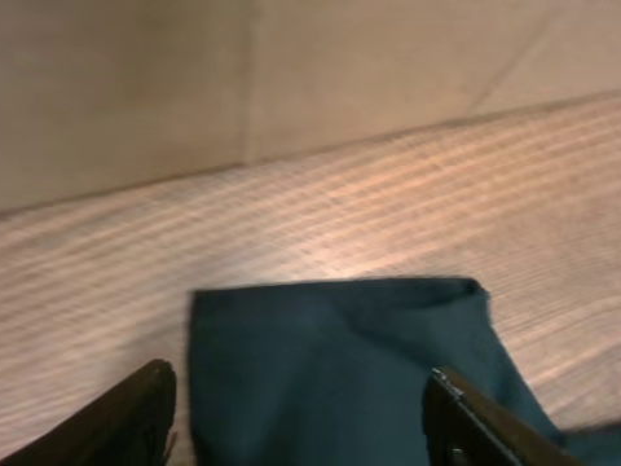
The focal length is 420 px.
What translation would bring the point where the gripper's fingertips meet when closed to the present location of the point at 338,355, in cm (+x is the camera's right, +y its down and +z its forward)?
(1.6, 2.7, 11.5)

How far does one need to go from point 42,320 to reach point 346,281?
0.152 meters

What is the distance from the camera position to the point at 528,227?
0.254m

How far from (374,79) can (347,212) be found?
2.97 inches

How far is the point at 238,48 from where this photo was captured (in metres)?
0.150

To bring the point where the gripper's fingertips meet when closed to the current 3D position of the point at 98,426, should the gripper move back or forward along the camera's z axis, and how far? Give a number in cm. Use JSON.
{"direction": "back", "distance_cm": 3.3}

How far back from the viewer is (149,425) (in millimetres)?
81

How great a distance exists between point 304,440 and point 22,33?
0.622 ft

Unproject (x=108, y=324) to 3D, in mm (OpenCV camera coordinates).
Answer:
(-99, 45, 203)

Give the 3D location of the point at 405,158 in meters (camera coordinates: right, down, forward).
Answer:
(0.058, -0.045, 0.258)

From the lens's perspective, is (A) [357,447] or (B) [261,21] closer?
(B) [261,21]

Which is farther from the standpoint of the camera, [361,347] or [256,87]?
[361,347]

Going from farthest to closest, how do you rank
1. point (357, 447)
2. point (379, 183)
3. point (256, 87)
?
point (379, 183) → point (357, 447) → point (256, 87)

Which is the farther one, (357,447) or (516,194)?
(516,194)

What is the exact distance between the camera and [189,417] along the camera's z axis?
0.194 m

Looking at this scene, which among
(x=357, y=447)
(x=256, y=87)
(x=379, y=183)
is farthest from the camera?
(x=379, y=183)

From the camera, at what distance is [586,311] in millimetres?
242

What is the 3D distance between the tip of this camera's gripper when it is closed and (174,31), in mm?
114

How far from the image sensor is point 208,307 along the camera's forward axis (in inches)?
8.36

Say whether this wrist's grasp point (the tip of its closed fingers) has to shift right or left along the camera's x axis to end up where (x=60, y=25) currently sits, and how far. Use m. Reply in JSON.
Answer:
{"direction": "left", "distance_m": 0.070}

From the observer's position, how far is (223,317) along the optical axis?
0.693ft

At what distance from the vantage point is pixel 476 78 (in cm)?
22.2

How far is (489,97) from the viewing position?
9.78 inches

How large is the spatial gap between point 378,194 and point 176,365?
14.3cm

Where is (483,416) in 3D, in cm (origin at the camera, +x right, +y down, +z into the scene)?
(2.8, 3.0, 6.9)

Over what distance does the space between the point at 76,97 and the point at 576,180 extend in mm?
283

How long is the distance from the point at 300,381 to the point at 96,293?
4.34 inches
